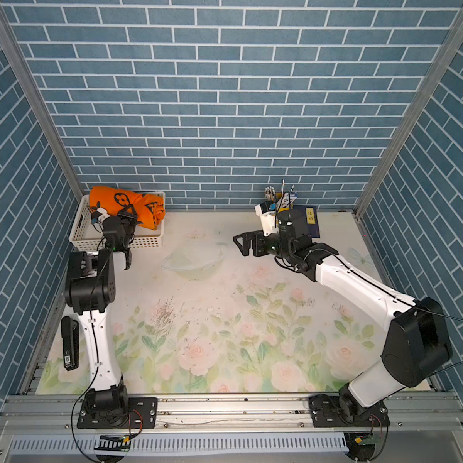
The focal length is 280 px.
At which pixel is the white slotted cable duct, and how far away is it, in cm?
(187, 444), 71.0 cm
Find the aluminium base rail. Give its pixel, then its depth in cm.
(17, 413), 76.1 cm
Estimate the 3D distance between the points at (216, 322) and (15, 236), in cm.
64.3
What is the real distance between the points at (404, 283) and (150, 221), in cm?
92.1
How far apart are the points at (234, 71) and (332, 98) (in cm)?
32.5
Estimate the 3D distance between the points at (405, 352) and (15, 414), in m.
0.94
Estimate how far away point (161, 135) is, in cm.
99.1
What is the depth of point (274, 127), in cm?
97.4
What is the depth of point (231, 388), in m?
0.80
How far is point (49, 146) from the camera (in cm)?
98.7
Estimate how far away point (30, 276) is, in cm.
87.4
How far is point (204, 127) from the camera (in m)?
0.96
